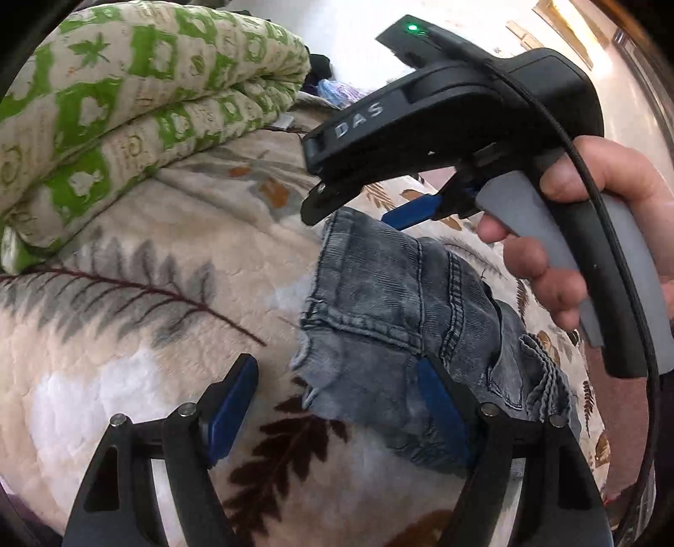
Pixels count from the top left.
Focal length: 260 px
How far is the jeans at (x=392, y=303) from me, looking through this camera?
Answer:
Approx. 13.6 cm.
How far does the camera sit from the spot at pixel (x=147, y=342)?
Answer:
Approx. 9.4 cm.
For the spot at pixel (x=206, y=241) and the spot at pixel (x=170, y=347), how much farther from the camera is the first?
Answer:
Approx. 4.8 cm.
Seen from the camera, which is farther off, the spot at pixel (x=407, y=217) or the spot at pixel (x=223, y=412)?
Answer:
The spot at pixel (x=407, y=217).
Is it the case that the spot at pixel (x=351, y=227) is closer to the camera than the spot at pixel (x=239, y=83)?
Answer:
Yes.
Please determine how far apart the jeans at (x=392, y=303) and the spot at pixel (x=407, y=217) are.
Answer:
Approx. 8.6 cm.
